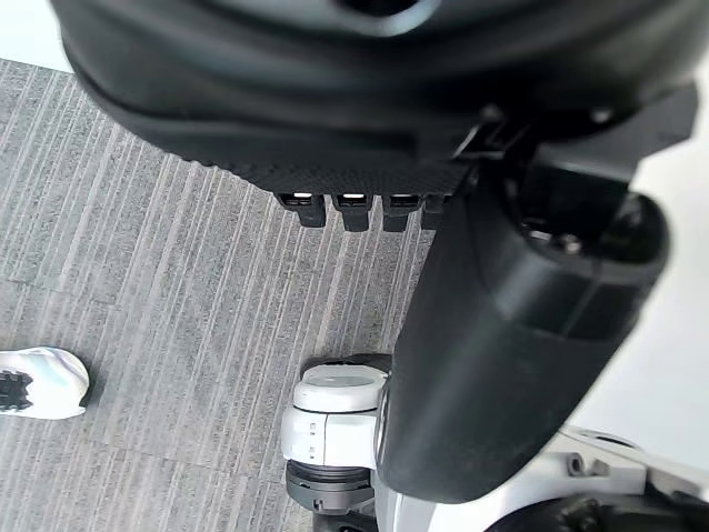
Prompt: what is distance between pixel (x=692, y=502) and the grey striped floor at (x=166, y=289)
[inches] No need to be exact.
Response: 27 in

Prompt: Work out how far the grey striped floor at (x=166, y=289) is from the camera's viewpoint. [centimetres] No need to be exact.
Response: 62 cm

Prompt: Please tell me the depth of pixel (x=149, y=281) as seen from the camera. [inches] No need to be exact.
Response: 24 in

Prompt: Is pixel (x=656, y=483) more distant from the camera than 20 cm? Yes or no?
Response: No

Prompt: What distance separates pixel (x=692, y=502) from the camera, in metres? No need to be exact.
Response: 0.10 m

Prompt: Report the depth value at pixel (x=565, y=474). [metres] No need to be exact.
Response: 0.10 m

